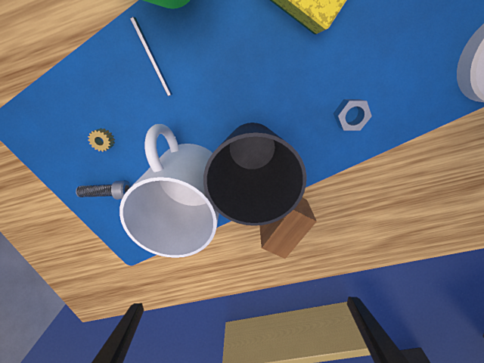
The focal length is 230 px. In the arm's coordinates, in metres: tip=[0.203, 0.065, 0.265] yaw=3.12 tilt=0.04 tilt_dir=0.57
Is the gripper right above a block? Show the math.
Block: pixel (287, 230)
Going straight down, the gripper lands at: (246, 155)
Offset right in the image ≈ 0.049 m
Offset up in the image ≈ -0.081 m
Image right, in the arm's axes = (cos(yaw), sin(yaw)) = (cos(3.12), sin(3.12)) = (-1.000, 0.022)
Image up, in the arm's axes = (-sin(yaw), cos(yaw)) = (-0.022, -1.000)
Move = offset right · image right + offset up · image up = 0.049 · (-1.000, 0.022) + (-0.081) · (-0.022, -1.000) = (-0.047, 0.082) m
Target = tip + move = (0.203, 0.065) + (-0.047, 0.082) = (0.156, 0.147) m
Length of the move = √((-0.047)² + 0.082²) = 0.095 m
Lined up (within 0.02 m)? 0.095 ≥ 0.02, so no
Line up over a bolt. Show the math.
Bolt: pixel (104, 190)
Going straight down, the gripper lands at: (246, 155)
Offset right in the image ≈ -0.184 m
Offset up in the image ≈ -0.038 m
Image right, in the arm's axes = (cos(yaw), sin(yaw)) = (cos(3.12), sin(3.12)) = (-1.000, 0.022)
Image up, in the arm's axes = (-sin(yaw), cos(yaw)) = (-0.022, -1.000)
Move = offset right · image right + offset up · image up = -0.184 · (-1.000, 0.022) + (-0.038) · (-0.022, -1.000) = (0.185, 0.034) m
Target = tip + move = (0.203, 0.065) + (0.185, 0.034) = (0.388, 0.099) m
Length of the move = √(0.185² + 0.034²) = 0.188 m
Already lined up (within 0.02 m)? 0.188 ≥ 0.02, so no
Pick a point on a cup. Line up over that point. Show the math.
Cup: pixel (254, 176)
Going straight down, the gripper lands at: (246, 155)
Offset right in the image ≈ 0.009 m
Offset up in the image ≈ -0.022 m
Image right, in the arm's axes = (cos(yaw), sin(yaw)) = (cos(3.12), sin(3.12)) = (-1.000, 0.022)
Image up, in the arm's axes = (-sin(yaw), cos(yaw)) = (-0.022, -1.000)
Move = offset right · image right + offset up · image up = 0.009 · (-1.000, 0.022) + (-0.022) · (-0.022, -1.000) = (-0.009, 0.022) m
Target = tip + move = (0.203, 0.065) + (-0.009, 0.022) = (0.194, 0.087) m
Length of the move = √((-0.009)² + 0.022²) = 0.024 m
Already lined up (within 0.02 m)? 0.024 ≥ 0.02, so no
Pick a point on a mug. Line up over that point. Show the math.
Mug: pixel (170, 204)
Going straight down, the gripper lands at: (246, 155)
Offset right in the image ≈ -0.103 m
Offset up in the image ≈ -0.062 m
Image right, in the arm's axes = (cos(yaw), sin(yaw)) = (cos(3.12), sin(3.12)) = (-1.000, 0.022)
Image up, in the arm's axes = (-sin(yaw), cos(yaw)) = (-0.022, -1.000)
Move = offset right · image right + offset up · image up = -0.103 · (-1.000, 0.022) + (-0.062) · (-0.022, -1.000) = (0.104, 0.060) m
Target = tip + move = (0.203, 0.065) + (0.104, 0.060) = (0.307, 0.125) m
Length of the move = √(0.104² + 0.060²) = 0.120 m
Already lined up (within 0.02 m)? 0.120 ≥ 0.02, so no
